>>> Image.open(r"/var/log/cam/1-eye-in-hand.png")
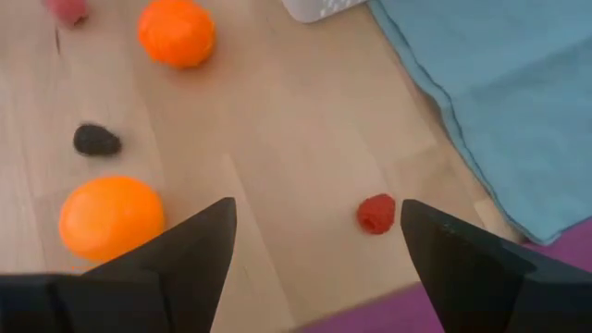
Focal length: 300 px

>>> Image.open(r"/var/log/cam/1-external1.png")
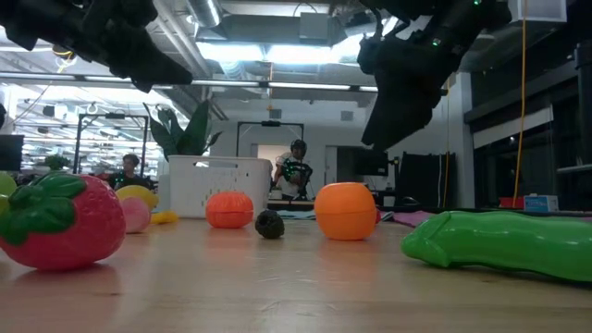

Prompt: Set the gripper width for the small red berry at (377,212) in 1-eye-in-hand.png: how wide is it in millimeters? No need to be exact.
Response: 25 mm

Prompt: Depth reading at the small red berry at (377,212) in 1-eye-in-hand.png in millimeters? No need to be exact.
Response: 187 mm

